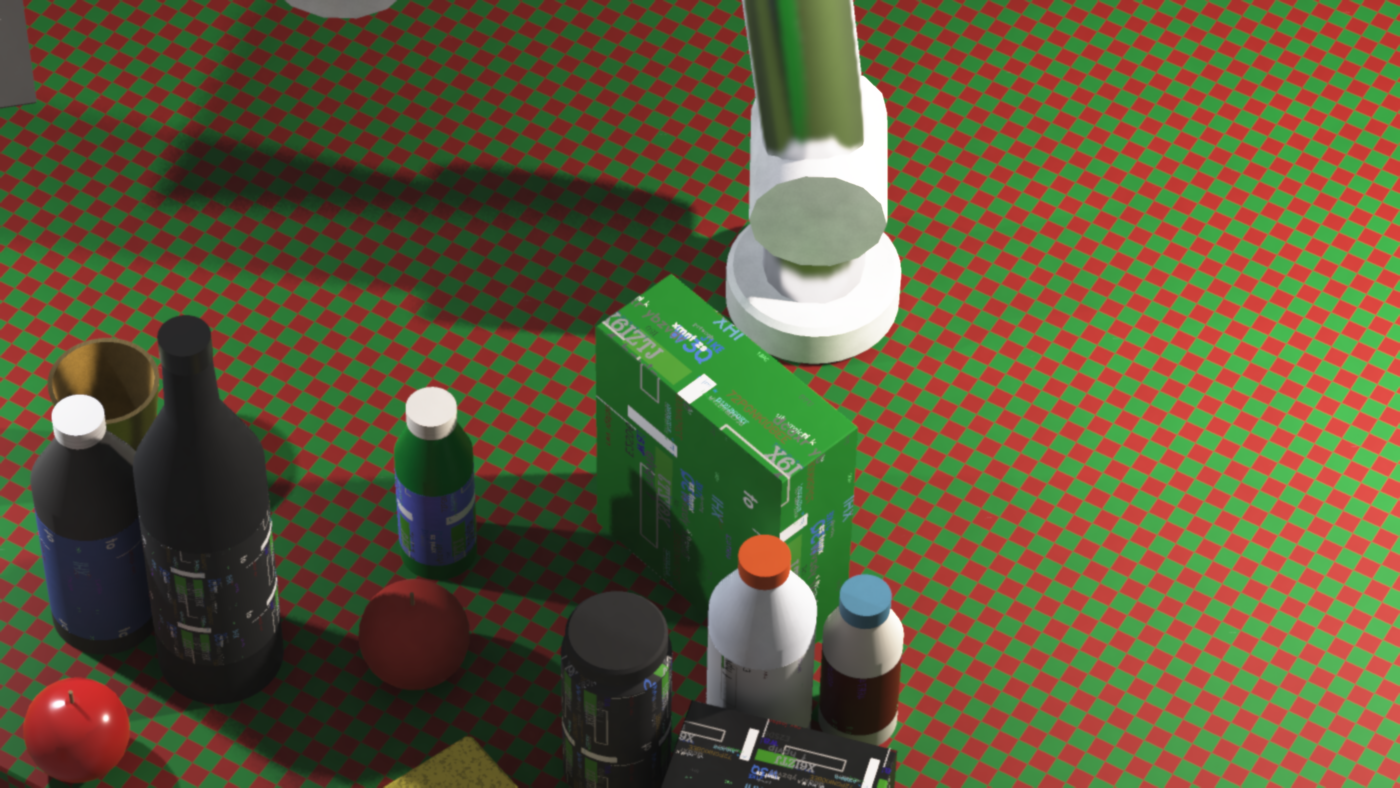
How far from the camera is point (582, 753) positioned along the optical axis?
270.6cm

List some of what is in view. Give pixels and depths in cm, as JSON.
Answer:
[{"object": "bottle", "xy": [435, 488], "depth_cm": 278.1}]

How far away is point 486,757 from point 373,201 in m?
0.479

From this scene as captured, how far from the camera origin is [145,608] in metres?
2.801

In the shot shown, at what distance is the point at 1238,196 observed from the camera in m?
3.058

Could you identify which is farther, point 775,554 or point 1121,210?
point 1121,210

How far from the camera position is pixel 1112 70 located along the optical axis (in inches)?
123.16

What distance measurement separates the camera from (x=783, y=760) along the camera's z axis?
8.783 feet

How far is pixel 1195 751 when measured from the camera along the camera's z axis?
2.778 metres

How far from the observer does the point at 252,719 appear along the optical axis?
2.785m

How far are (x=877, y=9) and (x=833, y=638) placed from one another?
1.989 ft

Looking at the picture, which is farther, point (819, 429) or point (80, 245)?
point (80, 245)

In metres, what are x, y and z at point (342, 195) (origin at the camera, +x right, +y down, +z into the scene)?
(-0.235, -0.130, 3.049)

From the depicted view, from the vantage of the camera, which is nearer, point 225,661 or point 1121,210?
point 225,661

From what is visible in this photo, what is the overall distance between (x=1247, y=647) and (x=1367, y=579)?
9.4 cm

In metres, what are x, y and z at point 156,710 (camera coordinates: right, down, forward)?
(-0.326, 0.190, 2.788)

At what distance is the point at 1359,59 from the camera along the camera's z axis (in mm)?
3137

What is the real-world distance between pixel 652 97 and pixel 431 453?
1.422 ft
